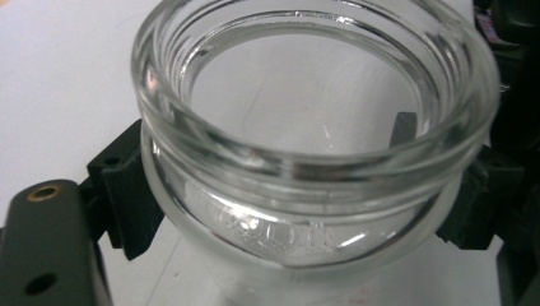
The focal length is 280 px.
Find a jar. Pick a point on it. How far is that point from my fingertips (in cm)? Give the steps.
Where the fingertips would meet: at (282, 141), depth ≈ 10.8 cm
Jar: at (317, 101), depth ≈ 23.6 cm
Forward = object depth - fingertip depth = 23.6 - 10.8 = 12.8 cm
Right of the fingertips ≈ 3.6 cm
Down from the fingertips ≈ -3.9 cm
Distance = √(forward² + right² + down²) = √(12.8² + 3.6² + (-3.9)²) = 13.9 cm
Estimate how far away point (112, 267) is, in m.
0.16
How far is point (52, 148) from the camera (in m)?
0.21
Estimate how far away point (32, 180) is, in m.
0.19
